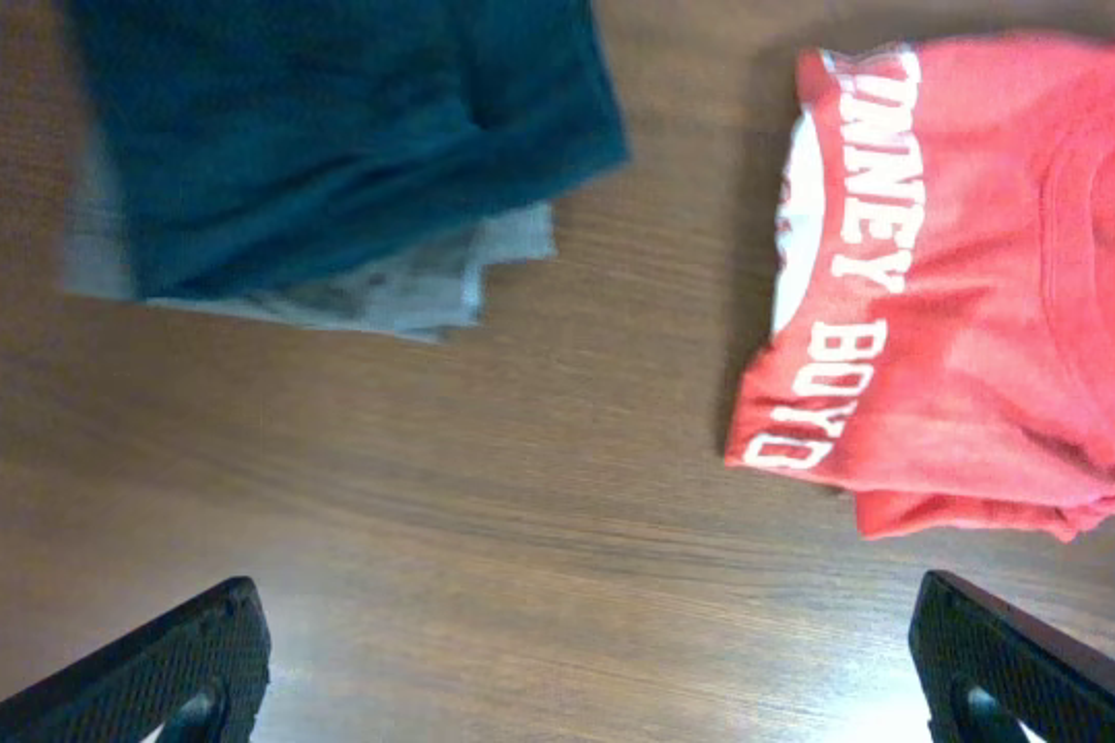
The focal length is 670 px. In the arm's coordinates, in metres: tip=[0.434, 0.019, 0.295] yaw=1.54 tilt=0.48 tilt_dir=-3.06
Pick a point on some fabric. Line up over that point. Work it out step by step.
Fabric: pixel (938, 399)
Going straight down, the gripper lands at: (622, 440)
Offset right in the picture ≈ 0.161 m
Offset up in the picture ≈ 0.028 m
Picture right, in the arm's axes = (cos(yaw), sin(yaw)) = (cos(1.54), sin(1.54)) = (0.031, 1.000)
Picture up, in the arm's axes = (-sin(yaw), cos(yaw)) = (-1.000, 0.031)
Move = offset right × picture right + offset up × picture up = 0.161 × (0.031, 1.000) + 0.028 × (-1.000, 0.031) = (-0.023, 0.162) m
New position = tip + move = (0.434, 0.019) + (-0.023, 0.162) = (0.411, 0.181) m
Distance to move = √((-0.023)² + 0.162²) = 0.164 m
Already lined up (within 0.02 m)? 0.164 ≥ 0.02, so no
